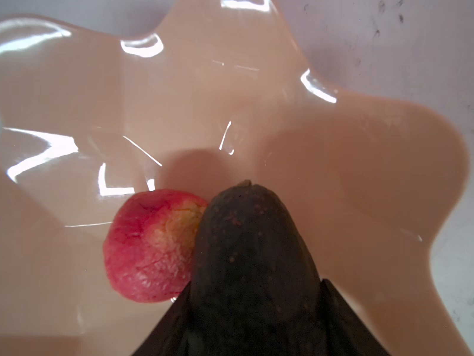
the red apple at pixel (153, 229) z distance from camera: 9.0 centimetres.
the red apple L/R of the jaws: Left.
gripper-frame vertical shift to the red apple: 2.8 centimetres up.
